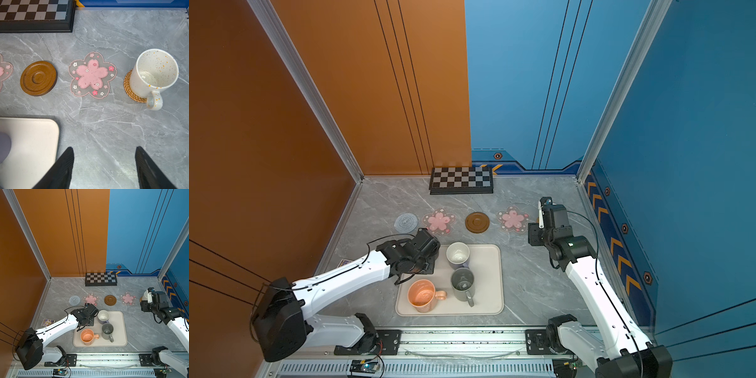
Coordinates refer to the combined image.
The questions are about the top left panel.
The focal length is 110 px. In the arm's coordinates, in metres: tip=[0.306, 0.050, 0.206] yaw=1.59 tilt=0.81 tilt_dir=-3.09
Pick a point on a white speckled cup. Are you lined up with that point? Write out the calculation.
White speckled cup: at (154, 73)
Spot straight below the gripper: (105, 138)
Offset right in the picture ≈ 0.142 m
Offset up in the picture ≈ 0.162 m
Picture right, in the arm's axes = (cos(yaw), sin(yaw)) = (cos(1.59), sin(1.59)) = (-0.019, 1.000)
Picture up, in the arm's axes = (-sin(yaw), cos(yaw)) = (-1.000, -0.019)
Move = offset right × picture right + offset up × picture up = 0.142 × (-0.019, 1.000) + 0.162 × (-1.000, -0.019) = (-0.165, 0.139) m
Goal = tip + move = (0.306, 0.050) + (-0.165, 0.139) = (0.141, 0.189) m
Length of the move = √((-0.165)² + 0.139²) = 0.216 m
Lined up (within 0.02 m)? 0.216 ≥ 0.02, so no
